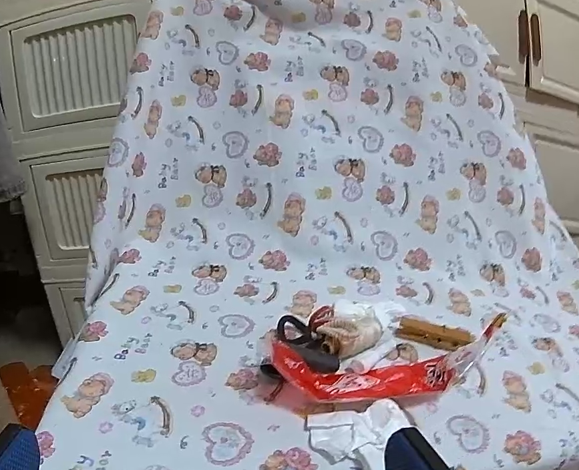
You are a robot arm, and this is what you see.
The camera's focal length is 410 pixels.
<question>Is the distance from the camera to point x=117, y=91 greater than the distance to point x=493, y=283?</question>
<answer>yep</answer>
<question>Give me the direct distance from point x=117, y=91 to point x=309, y=81. Round it.</question>
<answer>30 cm</answer>
<question>How far away does point x=287, y=127 sit from the point where this was shot? Round it.</question>
<answer>49 cm</answer>
<question>Depth ordering question: point x=309, y=81 in front of point x=51, y=333 relative to the camera?</question>
<answer>yep</answer>
<question>Guess how far point x=218, y=239 is from the lens. Round it.</question>
<answer>46 cm</answer>
<question>Work out how far point x=195, y=187 is from the camera's viewpoint. Round it.</question>
<answer>48 cm</answer>
<question>Please give distance of point x=195, y=187 from point x=51, y=333. Round it.</question>
<answer>81 cm</answer>
